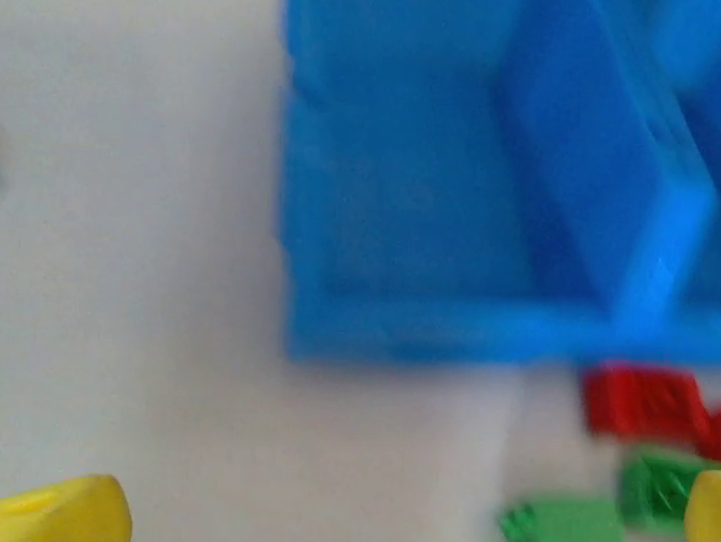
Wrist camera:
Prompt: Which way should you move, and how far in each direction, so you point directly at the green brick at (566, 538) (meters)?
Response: 0.065 m to the right and 0.111 m down

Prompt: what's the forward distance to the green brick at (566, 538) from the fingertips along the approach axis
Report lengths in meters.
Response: 0.089 m

